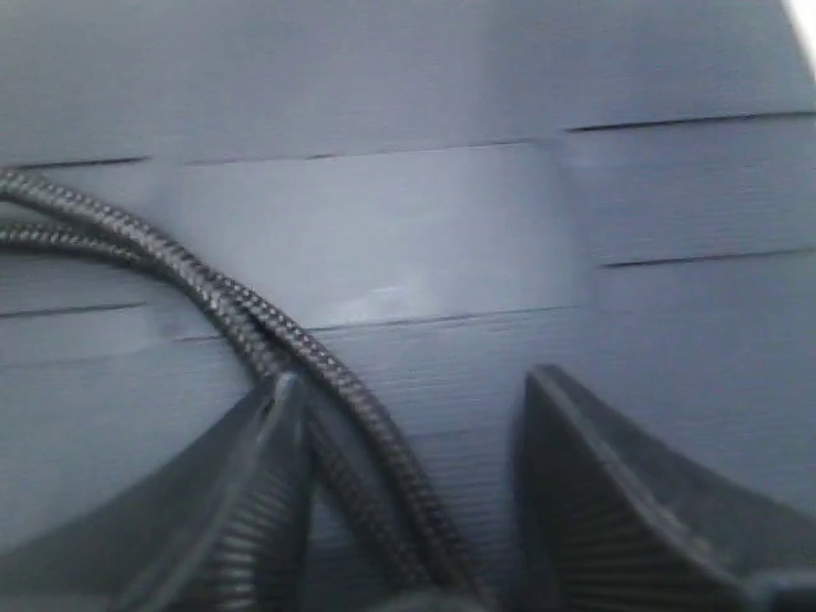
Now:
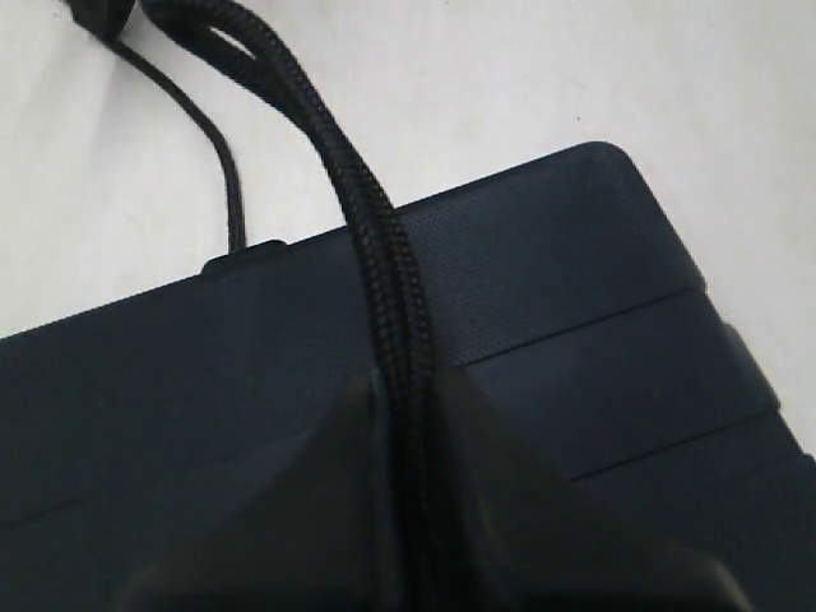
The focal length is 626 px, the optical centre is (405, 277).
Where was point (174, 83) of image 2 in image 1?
out of view
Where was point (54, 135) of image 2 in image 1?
out of view
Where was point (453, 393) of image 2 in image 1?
on the gripper
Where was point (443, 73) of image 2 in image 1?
out of view
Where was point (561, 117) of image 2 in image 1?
out of view
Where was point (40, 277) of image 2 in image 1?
out of view
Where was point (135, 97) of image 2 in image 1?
out of view
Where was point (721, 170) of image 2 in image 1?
out of view
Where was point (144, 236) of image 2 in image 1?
out of view
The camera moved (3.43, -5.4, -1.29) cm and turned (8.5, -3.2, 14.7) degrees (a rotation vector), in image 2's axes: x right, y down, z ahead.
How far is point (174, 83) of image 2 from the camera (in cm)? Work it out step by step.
Match in image 1: out of view, so can't triangulate
Depth by eye ≈ 34.1 cm
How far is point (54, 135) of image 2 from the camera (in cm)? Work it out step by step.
Match in image 1: out of view, so can't triangulate
Depth by eye ≈ 33.8 cm
